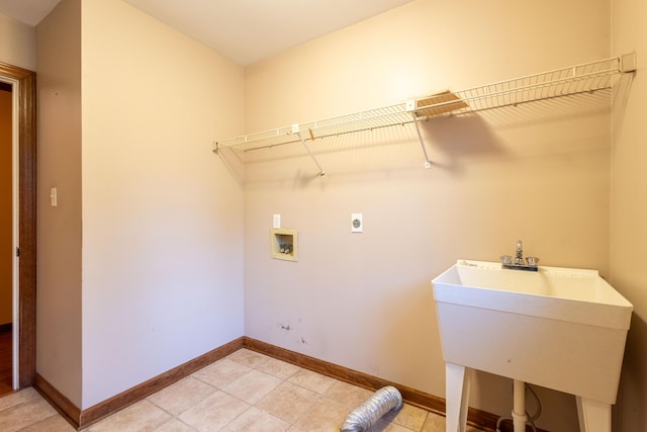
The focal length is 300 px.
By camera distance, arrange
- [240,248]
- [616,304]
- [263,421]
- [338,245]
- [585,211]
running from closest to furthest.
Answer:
[616,304] < [585,211] < [263,421] < [338,245] < [240,248]

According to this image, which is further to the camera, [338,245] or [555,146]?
[338,245]

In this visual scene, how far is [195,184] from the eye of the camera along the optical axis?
7.22 feet

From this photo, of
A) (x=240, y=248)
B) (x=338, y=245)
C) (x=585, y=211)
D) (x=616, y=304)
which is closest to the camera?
(x=616, y=304)

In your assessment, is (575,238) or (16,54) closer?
(575,238)

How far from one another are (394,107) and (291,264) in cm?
132

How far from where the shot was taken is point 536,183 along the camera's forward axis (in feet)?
4.79

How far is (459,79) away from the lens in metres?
1.64

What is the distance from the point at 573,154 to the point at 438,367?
1304 mm

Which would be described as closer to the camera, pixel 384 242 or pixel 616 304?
pixel 616 304

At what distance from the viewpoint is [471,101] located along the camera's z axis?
5.19ft

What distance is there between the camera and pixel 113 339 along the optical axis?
5.76 feet

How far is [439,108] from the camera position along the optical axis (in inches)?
61.6

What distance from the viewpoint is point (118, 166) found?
178 centimetres

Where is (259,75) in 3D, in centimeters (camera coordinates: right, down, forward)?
(-53, -116, 248)

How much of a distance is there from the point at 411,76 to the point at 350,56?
477mm

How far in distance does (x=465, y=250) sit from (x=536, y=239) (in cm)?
32

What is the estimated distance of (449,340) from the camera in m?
1.23

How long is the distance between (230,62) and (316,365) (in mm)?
2476

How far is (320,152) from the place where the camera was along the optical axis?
2137 millimetres

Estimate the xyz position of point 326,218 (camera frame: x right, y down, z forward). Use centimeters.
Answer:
(2, 1, 212)

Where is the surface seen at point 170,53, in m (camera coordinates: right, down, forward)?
(-1.05, -1.11, 2.05)

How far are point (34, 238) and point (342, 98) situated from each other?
2246 millimetres
